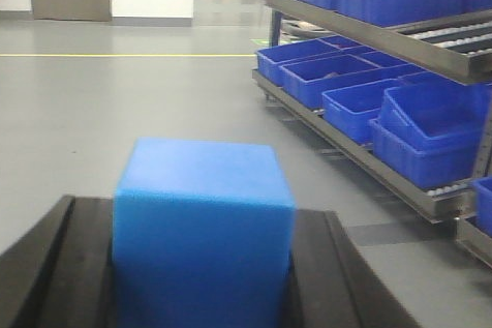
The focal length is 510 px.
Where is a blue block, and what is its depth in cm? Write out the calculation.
Pixel: (205, 209)
Opposite edges: (113, 240), (289, 252)
Apparent size = sqrt((289 - 113)^2 + (252 - 240)^2) = 176 px
Actual size ≈ 3.2 cm
Depth = focal length * actual size / apparent size = 510 * 3.2 / 176 = 9.3 cm
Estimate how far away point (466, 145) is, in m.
1.845
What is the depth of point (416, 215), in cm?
212.8
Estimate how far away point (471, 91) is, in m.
2.085
